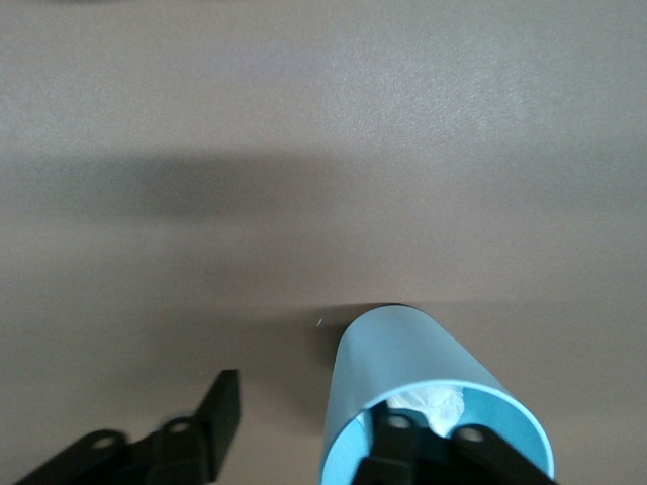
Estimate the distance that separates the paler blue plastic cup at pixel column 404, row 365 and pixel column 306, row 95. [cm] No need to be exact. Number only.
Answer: 12
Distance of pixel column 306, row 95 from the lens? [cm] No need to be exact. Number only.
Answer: 17
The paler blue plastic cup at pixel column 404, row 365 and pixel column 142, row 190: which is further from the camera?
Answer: pixel column 142, row 190
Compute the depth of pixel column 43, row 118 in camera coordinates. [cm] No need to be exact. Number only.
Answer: 17
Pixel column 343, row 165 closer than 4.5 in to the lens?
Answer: no
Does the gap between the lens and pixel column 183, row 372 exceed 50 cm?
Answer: no
